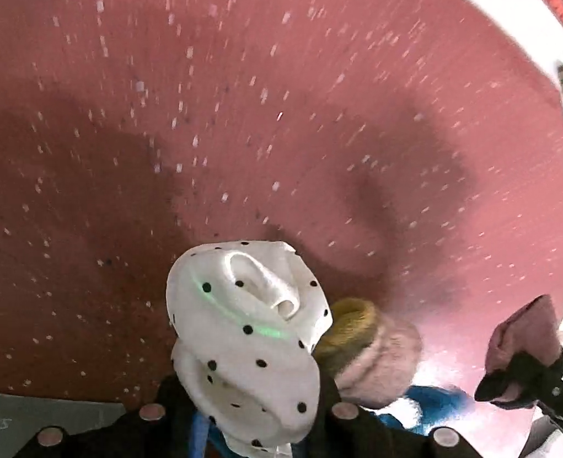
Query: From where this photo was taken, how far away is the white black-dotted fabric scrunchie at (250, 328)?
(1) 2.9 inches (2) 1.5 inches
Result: 1
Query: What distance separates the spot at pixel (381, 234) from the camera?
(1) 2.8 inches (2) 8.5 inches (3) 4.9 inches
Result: 2
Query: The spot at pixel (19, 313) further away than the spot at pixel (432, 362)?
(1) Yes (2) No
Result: 2
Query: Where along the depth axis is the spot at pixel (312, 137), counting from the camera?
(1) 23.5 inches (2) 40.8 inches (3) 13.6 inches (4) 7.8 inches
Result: 4
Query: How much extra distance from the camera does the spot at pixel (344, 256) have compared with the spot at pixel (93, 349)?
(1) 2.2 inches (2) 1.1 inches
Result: 1
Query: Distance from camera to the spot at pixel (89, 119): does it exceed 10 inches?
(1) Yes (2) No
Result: 2
